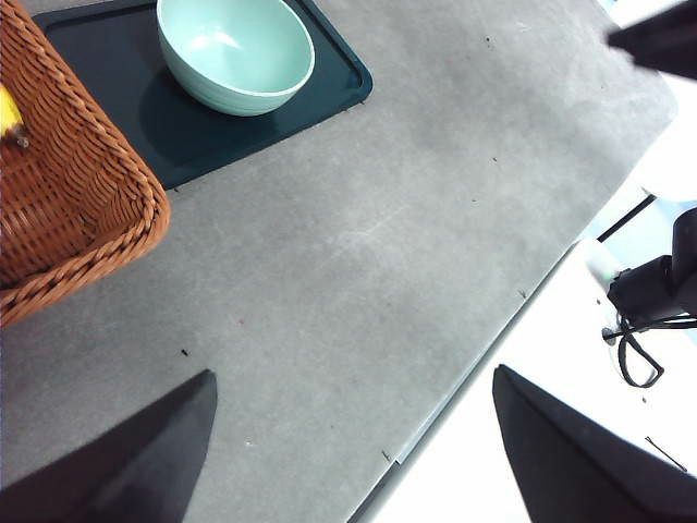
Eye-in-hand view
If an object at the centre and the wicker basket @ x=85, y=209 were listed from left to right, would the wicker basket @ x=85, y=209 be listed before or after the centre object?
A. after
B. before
B. before

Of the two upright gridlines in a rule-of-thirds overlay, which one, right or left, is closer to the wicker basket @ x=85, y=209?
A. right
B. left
B. left

